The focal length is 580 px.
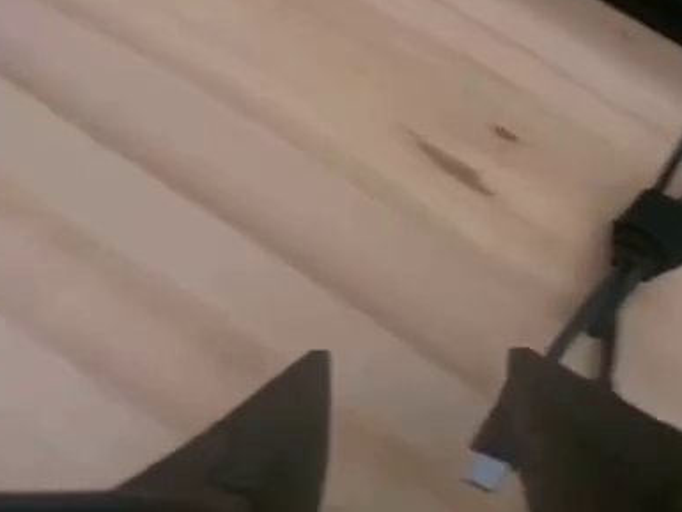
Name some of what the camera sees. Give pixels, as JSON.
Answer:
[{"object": "black tied cable", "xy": [640, 263]}]

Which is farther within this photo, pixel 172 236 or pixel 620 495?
pixel 172 236

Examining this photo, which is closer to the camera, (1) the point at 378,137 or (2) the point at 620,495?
(2) the point at 620,495

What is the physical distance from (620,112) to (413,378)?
0.11 metres

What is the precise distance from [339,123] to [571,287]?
81 millimetres

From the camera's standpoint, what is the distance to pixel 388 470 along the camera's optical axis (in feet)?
0.45

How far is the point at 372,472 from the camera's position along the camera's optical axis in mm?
138

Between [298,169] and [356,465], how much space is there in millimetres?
80

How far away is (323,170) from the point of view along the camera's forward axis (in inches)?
6.40

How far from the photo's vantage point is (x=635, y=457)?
64mm

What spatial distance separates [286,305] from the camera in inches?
5.89

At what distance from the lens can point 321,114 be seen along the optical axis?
0.17 meters

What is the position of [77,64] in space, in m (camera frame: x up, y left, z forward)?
(0.054, 0.075, 0.168)

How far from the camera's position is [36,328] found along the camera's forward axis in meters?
0.14

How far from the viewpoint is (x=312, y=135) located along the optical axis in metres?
0.17

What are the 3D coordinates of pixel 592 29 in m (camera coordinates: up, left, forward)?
(0.074, -0.083, 0.186)

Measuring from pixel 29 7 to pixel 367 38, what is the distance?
9.9 centimetres
